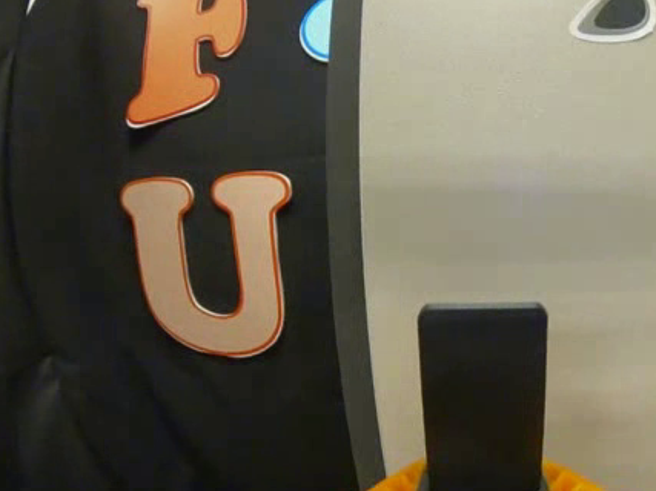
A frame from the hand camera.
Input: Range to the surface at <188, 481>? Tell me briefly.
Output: From the lens, the surface at <188, 481> is about 66 cm away.
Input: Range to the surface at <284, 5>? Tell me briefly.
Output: From the lens, the surface at <284, 5> is about 56 cm away.
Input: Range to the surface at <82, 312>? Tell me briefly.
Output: From the lens, the surface at <82, 312> is about 65 cm away.
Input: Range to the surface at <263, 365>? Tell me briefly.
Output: From the lens, the surface at <263, 365> is about 61 cm away.
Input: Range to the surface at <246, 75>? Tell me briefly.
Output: From the lens, the surface at <246, 75> is about 57 cm away.
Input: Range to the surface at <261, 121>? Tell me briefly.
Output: From the lens, the surface at <261, 121> is about 58 cm away.
